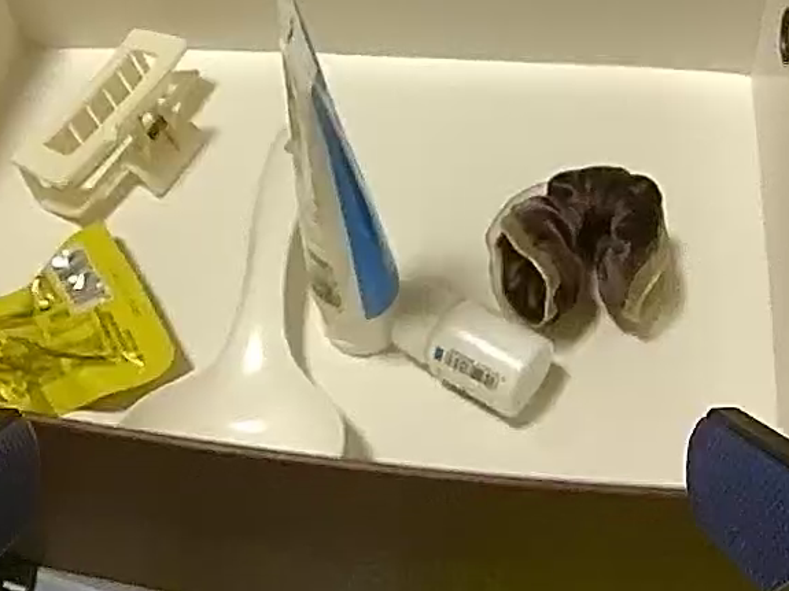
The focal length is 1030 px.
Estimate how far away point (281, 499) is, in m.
0.210
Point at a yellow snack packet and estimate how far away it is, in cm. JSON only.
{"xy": [34, 340], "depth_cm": 34.2}
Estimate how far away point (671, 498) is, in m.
0.178
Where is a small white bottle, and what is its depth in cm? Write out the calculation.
Position in the image: (490, 354)
Opposite edges: (410, 318), (543, 389)
Apparent size = sqrt((543 - 410)**2 + (389 - 318)**2) = 151 px
True size ~ 5.0 cm
Distance = focal length * true size / apparent size = 1030 * 5.0 / 151 = 34.1 cm
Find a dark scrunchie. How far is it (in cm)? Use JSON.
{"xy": [583, 244], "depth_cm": 33.8}
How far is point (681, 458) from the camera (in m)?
0.304
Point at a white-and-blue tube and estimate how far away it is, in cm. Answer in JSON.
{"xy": [336, 203], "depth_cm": 27.9}
